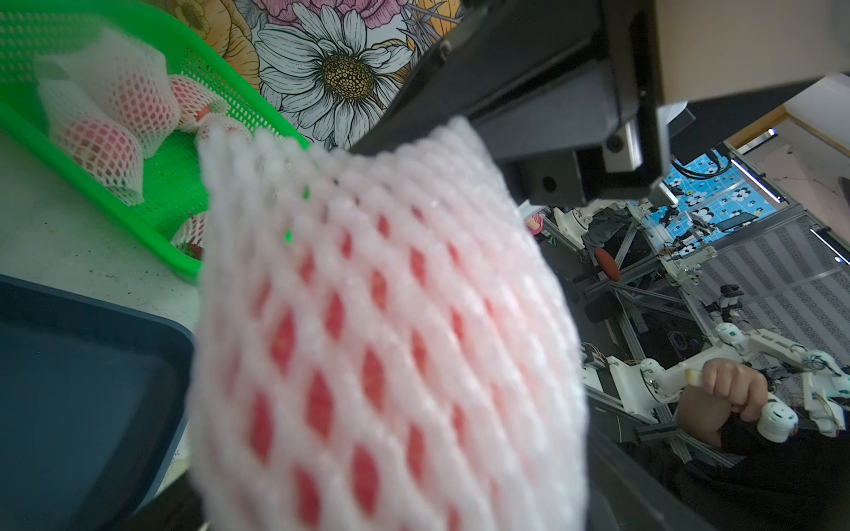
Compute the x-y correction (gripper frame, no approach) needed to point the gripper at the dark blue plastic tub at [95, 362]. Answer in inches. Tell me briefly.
Move the gripper 12 inches left and 5 inches down.
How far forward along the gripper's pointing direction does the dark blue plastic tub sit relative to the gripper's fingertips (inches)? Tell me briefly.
6 inches.
